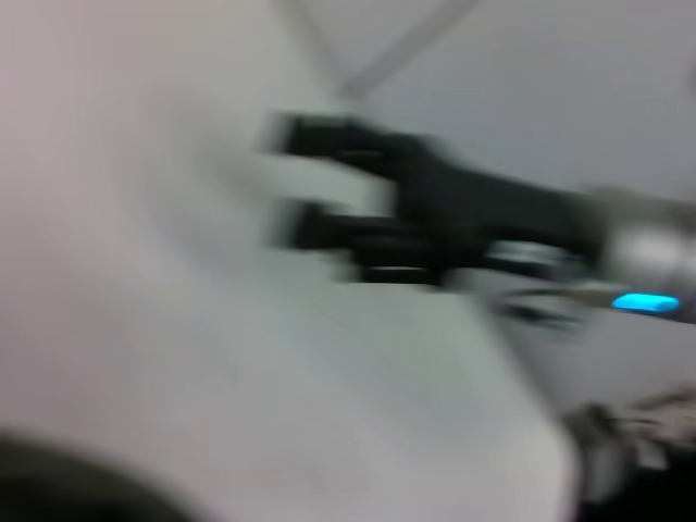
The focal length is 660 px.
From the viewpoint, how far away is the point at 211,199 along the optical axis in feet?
1.442

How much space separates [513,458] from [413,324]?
5.63 inches

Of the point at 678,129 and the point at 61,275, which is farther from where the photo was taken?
the point at 678,129

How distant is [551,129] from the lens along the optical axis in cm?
60.0

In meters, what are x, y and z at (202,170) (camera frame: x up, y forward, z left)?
(0.065, 0.449, 0.093)

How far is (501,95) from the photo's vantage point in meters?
0.605

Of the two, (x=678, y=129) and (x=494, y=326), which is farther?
(x=494, y=326)

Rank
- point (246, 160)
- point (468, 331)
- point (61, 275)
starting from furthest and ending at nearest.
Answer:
point (468, 331) → point (246, 160) → point (61, 275)

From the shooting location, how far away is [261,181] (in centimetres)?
49.7

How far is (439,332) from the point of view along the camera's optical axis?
58.7cm

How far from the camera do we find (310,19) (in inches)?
25.43

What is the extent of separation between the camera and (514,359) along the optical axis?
2.269ft

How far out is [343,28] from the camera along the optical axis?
0.639 meters

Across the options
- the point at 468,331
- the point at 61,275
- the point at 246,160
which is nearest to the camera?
the point at 61,275

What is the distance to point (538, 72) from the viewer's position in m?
0.586

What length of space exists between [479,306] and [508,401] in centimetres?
10.9

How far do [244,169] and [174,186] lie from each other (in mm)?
81

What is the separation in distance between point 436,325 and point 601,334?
8.19 inches

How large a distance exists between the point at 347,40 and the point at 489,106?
0.151m

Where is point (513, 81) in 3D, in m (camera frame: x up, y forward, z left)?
(0.165, 0.596, -0.155)

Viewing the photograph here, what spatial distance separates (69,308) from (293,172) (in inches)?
10.27

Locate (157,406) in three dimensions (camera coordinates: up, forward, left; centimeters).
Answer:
(-6.8, 32.2, 8.9)
